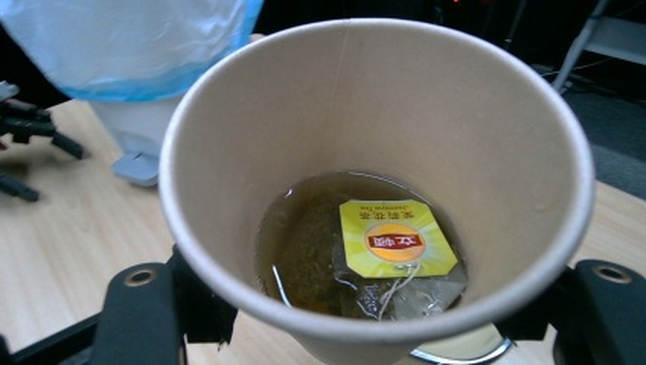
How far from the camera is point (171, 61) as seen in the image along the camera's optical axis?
30.0 centimetres

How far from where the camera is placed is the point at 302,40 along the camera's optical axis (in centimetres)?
9.2

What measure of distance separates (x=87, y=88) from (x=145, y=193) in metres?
0.138

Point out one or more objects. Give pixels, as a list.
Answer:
- teabag [381, 257]

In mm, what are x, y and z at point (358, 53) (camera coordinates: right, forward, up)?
(11, 97, 38)

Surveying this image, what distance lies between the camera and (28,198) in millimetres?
390

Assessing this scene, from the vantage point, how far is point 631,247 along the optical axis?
338 millimetres

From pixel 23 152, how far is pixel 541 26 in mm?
2291

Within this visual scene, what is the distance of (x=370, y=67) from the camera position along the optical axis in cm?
10.0

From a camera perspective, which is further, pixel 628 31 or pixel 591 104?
pixel 591 104

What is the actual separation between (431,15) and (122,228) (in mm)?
1940

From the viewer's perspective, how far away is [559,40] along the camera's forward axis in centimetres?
181.6

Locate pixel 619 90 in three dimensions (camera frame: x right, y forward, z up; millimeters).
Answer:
(1578, 1749, 489)

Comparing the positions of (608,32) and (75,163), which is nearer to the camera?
(75,163)

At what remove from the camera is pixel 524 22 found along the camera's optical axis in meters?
1.863

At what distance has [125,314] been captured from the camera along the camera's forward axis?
56 mm

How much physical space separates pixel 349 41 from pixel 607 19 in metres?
1.992

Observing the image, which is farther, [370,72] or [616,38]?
[616,38]
